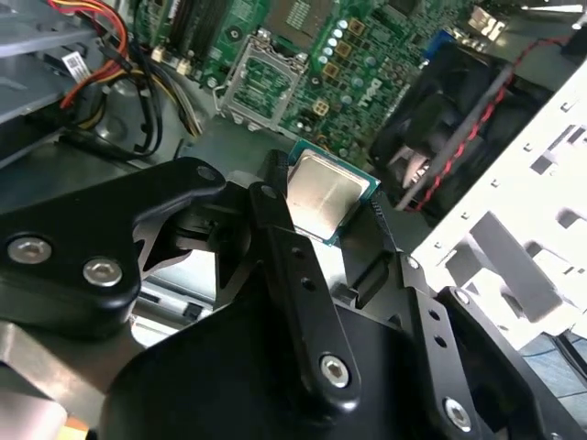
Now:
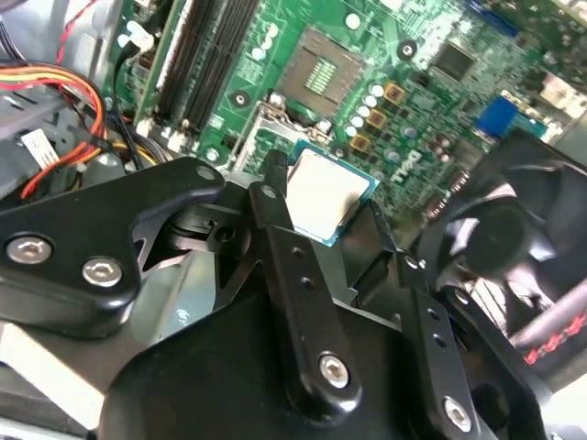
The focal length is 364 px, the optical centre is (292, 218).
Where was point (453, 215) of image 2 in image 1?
[403, 119]
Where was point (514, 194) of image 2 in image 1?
[441, 93]
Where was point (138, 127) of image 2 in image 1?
[153, 53]
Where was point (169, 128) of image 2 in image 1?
[177, 59]
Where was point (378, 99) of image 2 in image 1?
[344, 32]
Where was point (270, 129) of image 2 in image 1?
[258, 58]
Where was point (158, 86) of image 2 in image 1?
[169, 17]
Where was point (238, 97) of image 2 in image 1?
[233, 32]
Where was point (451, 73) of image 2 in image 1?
[401, 10]
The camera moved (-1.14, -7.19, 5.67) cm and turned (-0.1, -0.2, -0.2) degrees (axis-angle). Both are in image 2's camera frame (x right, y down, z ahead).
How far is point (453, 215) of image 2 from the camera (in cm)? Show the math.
In image 1: (403, 119)
Lens distortion: small
With the camera's turn undone = (403, 119) rotated by (0.1, 0.2, 0.2) degrees = (405, 119)
Disparity in y = 119 - 215 = -96 px
Pixels from centre = 119 - 218 = -99 px
Depth = (focal length * move down - pixels from centre * move ahead) / disparity = (364 * (-7.19) - (-99) * 5.67) / (-96) = (-2617.16 - (-561.33)) / (-96) = -2055.83 / (-96) = 21.4 cm
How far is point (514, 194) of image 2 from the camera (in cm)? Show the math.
In image 1: (441, 93)
Lens distortion: small
With the camera's turn undone = (441, 93) rotated by (0.1, 0.2, 0.2) degrees = (443, 93)
Disparity in y = 93 - 194 = -101 px
Pixels from centre = 93 - 218 = -125 px
Depth = (focal length * move down - pixels from centre * move ahead) / disparity = (364 * (-7.19) - (-125) * 5.67) / (-101) = (-2617.16 - (-708.75)) / (-101) = -1908.41 / (-101) = 18.9 cm
